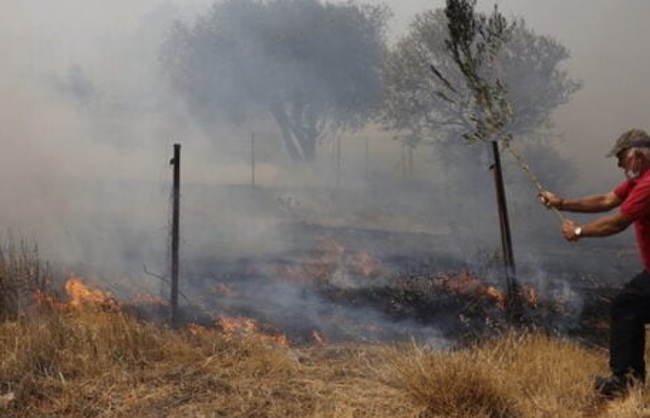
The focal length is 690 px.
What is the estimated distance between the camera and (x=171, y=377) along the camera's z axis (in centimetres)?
565

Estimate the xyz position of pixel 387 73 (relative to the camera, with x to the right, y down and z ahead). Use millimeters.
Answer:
(2247, -4899, 24714)

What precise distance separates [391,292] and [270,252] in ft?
14.3

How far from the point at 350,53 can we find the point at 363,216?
7533 mm

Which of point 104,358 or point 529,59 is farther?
point 529,59

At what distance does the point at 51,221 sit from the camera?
1270 centimetres

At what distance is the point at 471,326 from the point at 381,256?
18.2ft

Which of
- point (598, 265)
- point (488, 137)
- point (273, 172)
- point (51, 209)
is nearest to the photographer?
point (488, 137)

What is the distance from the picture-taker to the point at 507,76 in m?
22.8

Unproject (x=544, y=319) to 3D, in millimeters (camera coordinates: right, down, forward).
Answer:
(2621, 1309, 8571)

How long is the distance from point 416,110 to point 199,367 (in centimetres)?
1984

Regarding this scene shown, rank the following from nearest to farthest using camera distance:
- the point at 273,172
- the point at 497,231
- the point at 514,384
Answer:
the point at 514,384, the point at 497,231, the point at 273,172

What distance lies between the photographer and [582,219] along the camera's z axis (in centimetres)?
2489

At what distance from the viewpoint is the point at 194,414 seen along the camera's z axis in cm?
501

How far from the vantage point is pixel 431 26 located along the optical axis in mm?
23203

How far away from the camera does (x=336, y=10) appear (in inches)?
1001

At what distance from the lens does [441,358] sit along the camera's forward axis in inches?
204

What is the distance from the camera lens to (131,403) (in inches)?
202

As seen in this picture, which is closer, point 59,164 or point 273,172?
point 59,164

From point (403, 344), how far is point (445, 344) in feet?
1.74

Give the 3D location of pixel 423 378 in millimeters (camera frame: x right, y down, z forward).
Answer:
(694, 1203, 5068)

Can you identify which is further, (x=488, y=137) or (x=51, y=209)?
(x=51, y=209)

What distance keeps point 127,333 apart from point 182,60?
60.2 feet
